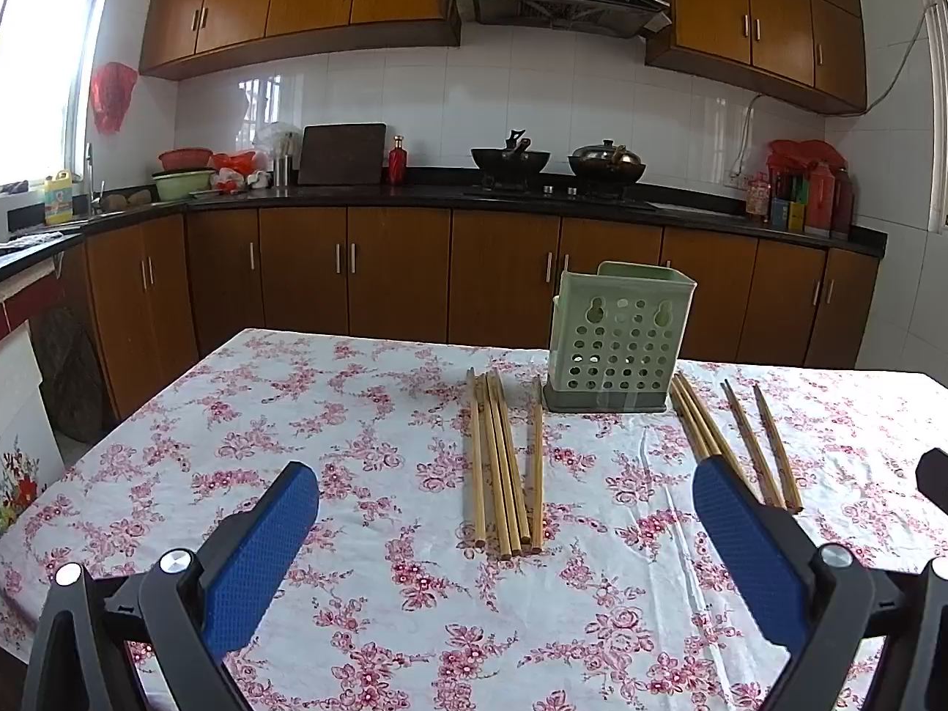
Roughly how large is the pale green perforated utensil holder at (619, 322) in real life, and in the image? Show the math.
Physical size ≈ 15.2 cm
Opposite edges: (611, 411), (628, 263)
Size in pixels = √((628 − 611)² + (411 − 263)²) = 149 px
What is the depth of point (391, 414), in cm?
41.0
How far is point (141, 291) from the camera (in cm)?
123.2
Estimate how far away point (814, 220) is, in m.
1.688
